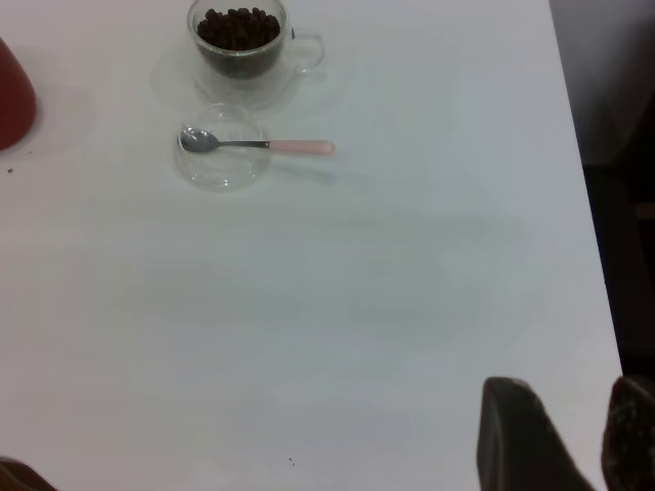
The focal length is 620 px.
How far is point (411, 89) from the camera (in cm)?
60.1
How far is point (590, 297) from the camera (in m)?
0.507
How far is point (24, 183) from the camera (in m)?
0.527
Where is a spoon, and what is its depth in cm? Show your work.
Location: (197, 140)
Edges: (180, 139), (332, 154)
Span in pixels = sqrt((332 - 180)**2 + (154 - 139)**2) = 153 px
Actual span ~ 13.7 cm
Distance from the camera = focal length * actual span / span in pixels = 620 * 13.7 / 153 = 55.5 cm
